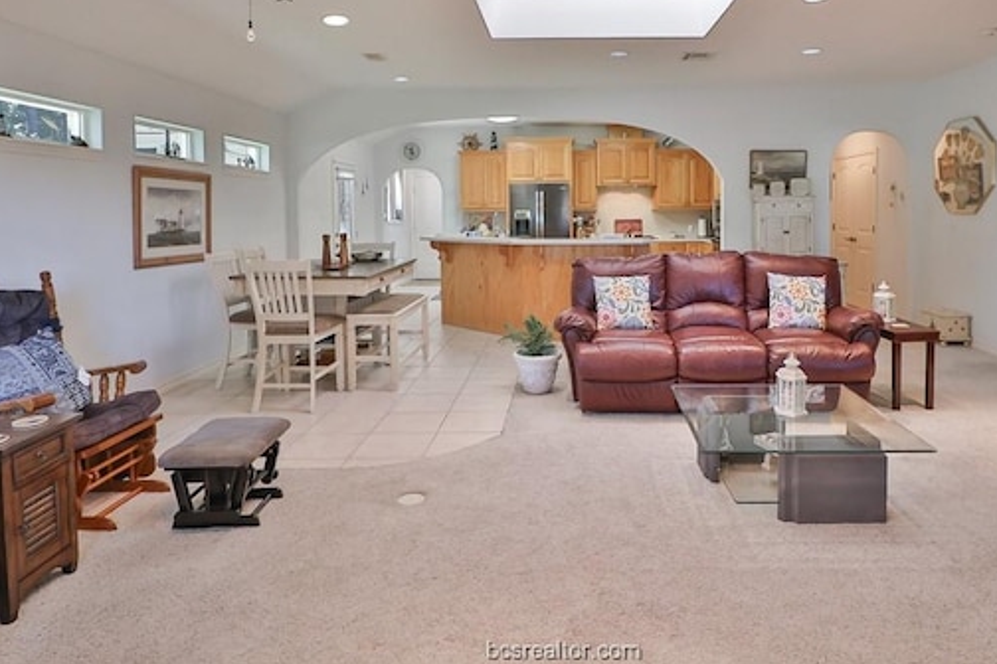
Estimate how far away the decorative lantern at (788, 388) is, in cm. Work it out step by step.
Edge pixels: (792, 352), (787, 417)
Physical size: about 30.5 cm
Apparent size = sqrt((792 - 787)^2 + (417 - 352)^2) = 65 px
Focal length: about 670 px
Depth = focal length * physical size / apparent size = 670 * 30.5 / 65 = 314.4 cm
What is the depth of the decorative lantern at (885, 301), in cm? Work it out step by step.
Edge pixels: (884, 280), (883, 321)
Physical size: about 27.5 cm
Apparent size = sqrt((884 - 883)^2 + (321 - 280)^2) = 41 px
Depth = focal length * physical size / apparent size = 670 * 27.5 / 41 = 449.4 cm
